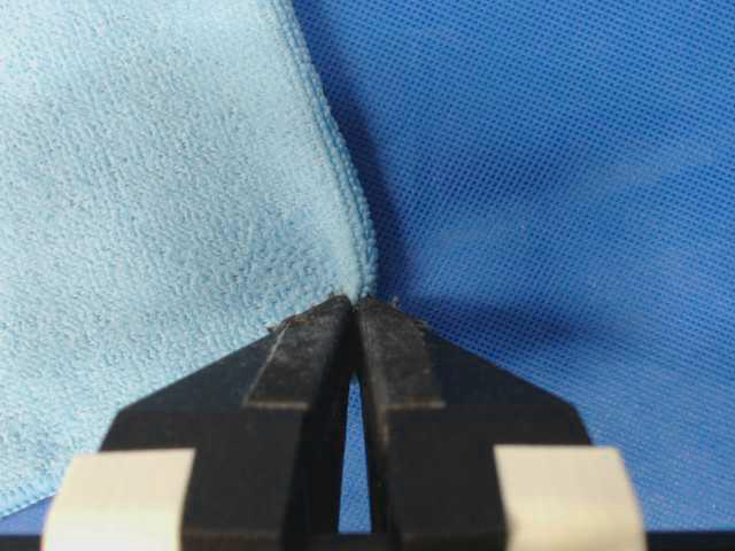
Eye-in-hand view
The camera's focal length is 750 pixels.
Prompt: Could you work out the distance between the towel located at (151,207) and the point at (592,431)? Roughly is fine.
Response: 11 cm

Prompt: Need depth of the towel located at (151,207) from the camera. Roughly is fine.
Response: 16 cm

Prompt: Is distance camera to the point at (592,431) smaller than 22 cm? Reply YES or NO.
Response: YES

